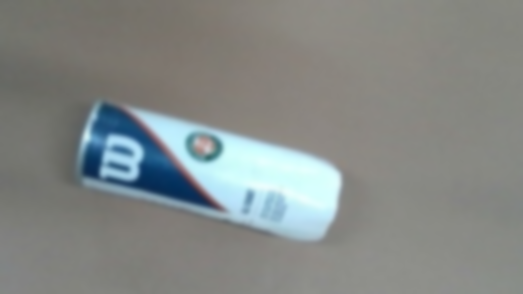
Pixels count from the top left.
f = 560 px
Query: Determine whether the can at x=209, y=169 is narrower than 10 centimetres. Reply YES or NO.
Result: YES
